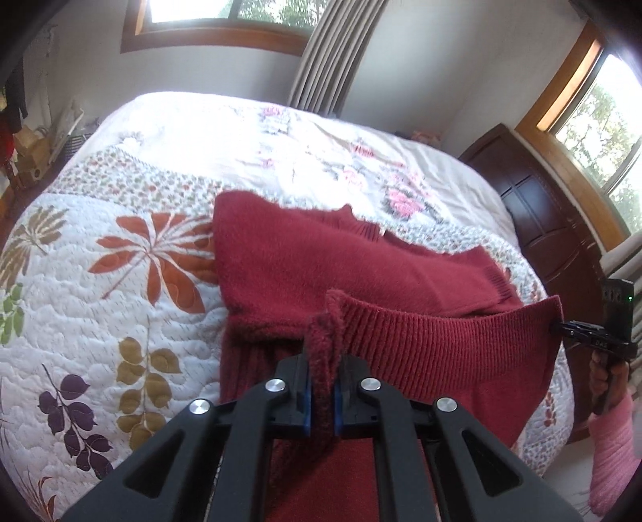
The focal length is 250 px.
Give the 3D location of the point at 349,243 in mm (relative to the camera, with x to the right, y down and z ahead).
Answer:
(32, -35, 278)

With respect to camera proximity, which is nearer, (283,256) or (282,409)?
(282,409)

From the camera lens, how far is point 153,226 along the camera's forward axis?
0.208 m

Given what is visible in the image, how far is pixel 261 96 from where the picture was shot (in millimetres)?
1343

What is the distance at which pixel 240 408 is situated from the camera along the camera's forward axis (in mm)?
65

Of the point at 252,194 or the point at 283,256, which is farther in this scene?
the point at 252,194

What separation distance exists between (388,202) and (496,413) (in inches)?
27.42

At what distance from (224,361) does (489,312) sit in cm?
33.9

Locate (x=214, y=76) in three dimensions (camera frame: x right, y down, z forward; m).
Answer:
(-0.715, -1.326, 1.145)

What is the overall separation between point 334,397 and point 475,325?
145 millimetres

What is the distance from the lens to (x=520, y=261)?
510mm

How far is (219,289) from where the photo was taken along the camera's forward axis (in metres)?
0.210

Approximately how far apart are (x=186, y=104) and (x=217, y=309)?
41.01 inches

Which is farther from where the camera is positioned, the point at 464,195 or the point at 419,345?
the point at 464,195

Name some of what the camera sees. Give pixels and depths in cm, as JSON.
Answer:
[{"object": "dark red sweater", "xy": [321, 264], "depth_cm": 24.3}]

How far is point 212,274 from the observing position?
215mm

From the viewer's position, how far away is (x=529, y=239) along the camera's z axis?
890 mm

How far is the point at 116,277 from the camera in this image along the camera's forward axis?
16.3cm
